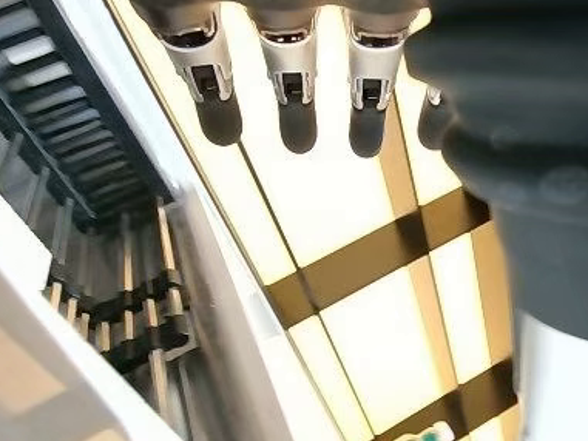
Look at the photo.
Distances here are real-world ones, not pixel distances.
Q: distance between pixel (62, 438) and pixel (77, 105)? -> That's roughly 17.2 in.
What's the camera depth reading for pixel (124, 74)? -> 19.7 in.
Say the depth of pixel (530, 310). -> Approximately 2.7 in.
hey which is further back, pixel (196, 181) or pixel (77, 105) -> Pixel (196, 181) is deeper.
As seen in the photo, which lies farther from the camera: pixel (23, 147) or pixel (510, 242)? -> I'd go with pixel (23, 147).
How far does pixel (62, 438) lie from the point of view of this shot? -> Somewhere near 3.2 in.
